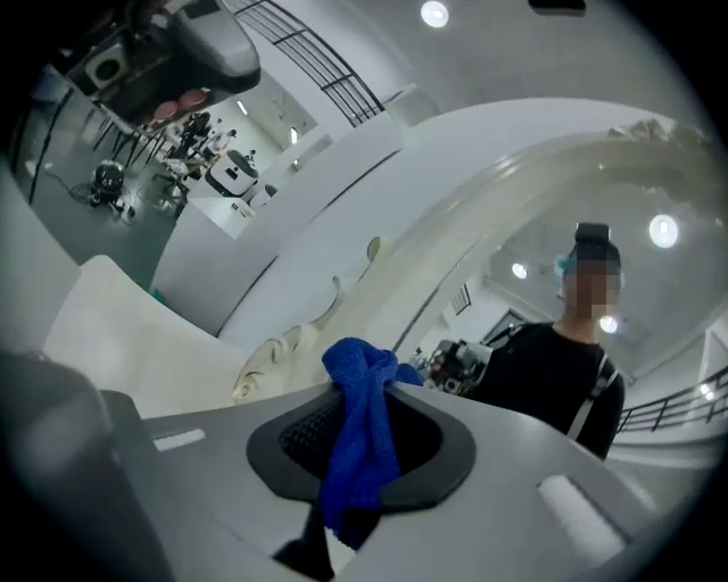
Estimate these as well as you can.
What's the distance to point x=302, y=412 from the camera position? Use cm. 6.3 cm
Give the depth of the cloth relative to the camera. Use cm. 7.8 cm
